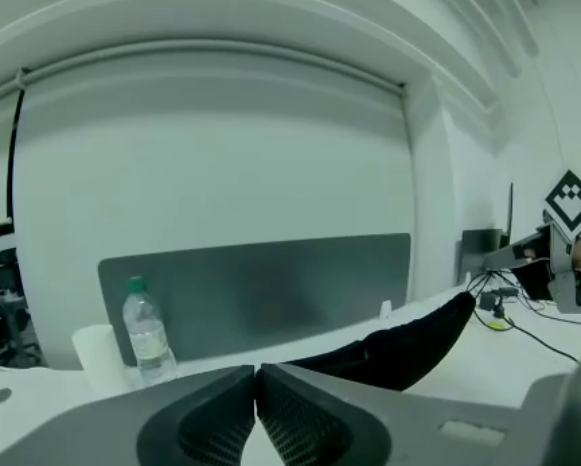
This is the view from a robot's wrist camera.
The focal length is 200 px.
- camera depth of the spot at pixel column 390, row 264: 56.8 centimetres
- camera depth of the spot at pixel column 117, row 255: 49.5 centimetres
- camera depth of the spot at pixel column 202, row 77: 60.1 centimetres
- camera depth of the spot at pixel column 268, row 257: 41.4 centimetres
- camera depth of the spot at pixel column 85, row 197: 45.2 centimetres
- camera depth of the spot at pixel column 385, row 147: 92.2 centimetres
